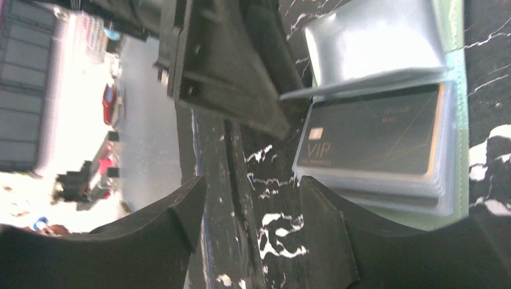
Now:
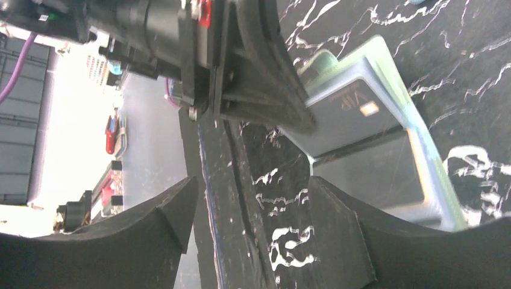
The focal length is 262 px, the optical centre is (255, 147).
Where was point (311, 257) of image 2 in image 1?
[303, 248]
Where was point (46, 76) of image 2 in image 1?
[52, 43]
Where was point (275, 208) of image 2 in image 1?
[267, 190]
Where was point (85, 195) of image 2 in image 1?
[85, 166]
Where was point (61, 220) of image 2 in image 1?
[61, 189]
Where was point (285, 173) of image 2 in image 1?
[281, 150]
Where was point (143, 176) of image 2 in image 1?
[137, 149]
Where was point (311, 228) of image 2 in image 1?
[303, 218]
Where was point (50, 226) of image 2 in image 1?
[49, 195]
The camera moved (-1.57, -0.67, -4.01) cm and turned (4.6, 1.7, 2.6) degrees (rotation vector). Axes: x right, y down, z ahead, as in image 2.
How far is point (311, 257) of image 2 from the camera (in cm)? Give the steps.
Same point in image 1: (303, 248)
Lens distortion: small
Corrected for the turn = (303, 248) rotated by (-4.6, -1.7, -2.6) degrees = (302, 270)
Parallax in y = 270 - 257 = 13 px
Pixels from centre = 270 - 147 = 123 px
Depth = (focal length × move down - pixels from centre × move ahead) / parallax = (262 × (-0.67) - 123 × (-4.01)) / 13 = (-175.54 - (-493.23)) / 13 = 317.69 / 13 = 24.4 cm
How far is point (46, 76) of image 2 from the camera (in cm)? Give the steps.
Same point in image 1: (52, 43)
Lens distortion: small
Corrected for the turn = (52, 43) rotated by (-4.6, -1.7, -2.6) degrees = (41, 74)
Parallax in x = 41 - 46 = -5 px, too small to triangulate
Depth ≈ 222.3 cm
